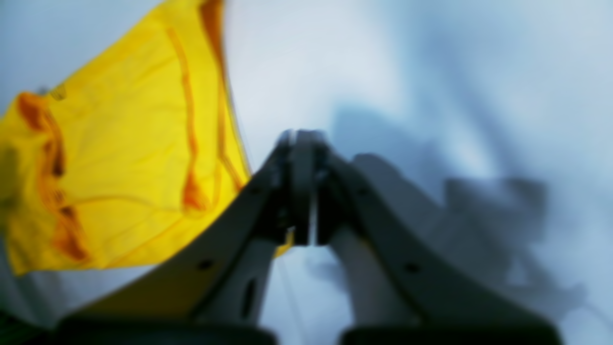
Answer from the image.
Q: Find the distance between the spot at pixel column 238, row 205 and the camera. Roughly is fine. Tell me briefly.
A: Somewhere near 8 cm.
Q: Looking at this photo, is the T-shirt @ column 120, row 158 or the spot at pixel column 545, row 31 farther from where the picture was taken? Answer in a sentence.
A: It's the T-shirt @ column 120, row 158.
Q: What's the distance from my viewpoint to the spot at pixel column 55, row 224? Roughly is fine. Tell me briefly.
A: About 31 cm from the camera.
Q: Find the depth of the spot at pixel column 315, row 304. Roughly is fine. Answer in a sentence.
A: The camera is 21 cm from the spot at pixel column 315, row 304.
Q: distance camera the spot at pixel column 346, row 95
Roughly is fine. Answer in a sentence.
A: That's 17 cm.
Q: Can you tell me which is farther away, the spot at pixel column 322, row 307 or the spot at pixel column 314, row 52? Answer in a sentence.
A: The spot at pixel column 322, row 307 lies farther out.
